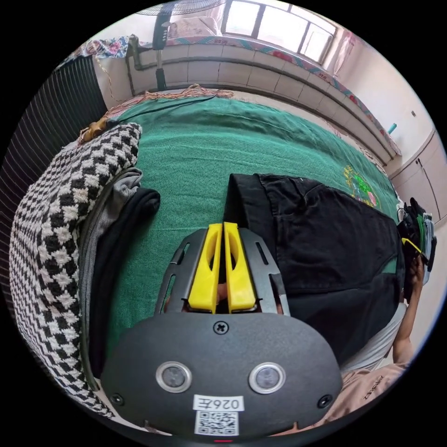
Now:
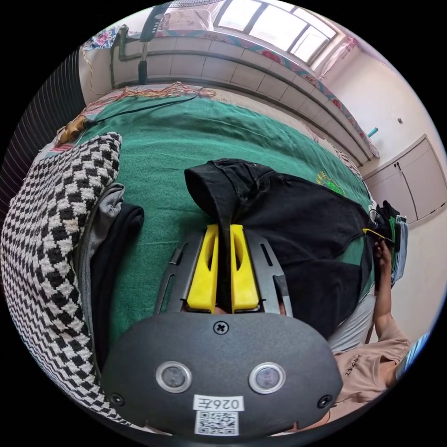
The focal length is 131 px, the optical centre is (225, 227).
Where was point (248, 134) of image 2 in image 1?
[269, 128]
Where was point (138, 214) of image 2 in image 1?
[154, 198]
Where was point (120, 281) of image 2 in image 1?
[127, 267]
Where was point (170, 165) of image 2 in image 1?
[189, 154]
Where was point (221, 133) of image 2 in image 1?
[242, 127]
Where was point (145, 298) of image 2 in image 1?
[151, 288]
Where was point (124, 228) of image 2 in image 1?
[136, 209]
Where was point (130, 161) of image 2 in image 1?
[150, 153]
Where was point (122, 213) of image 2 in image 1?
[136, 195]
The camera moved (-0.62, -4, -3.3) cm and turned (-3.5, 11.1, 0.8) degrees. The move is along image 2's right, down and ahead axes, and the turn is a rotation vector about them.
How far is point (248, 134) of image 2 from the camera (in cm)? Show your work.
Same point in image 1: (269, 128)
Lens distortion: too large to triangulate
Depth ≈ 41.9 cm
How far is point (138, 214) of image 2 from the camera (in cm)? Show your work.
Same point in image 1: (154, 198)
Lens distortion: too large to triangulate
Depth ≈ 22.1 cm
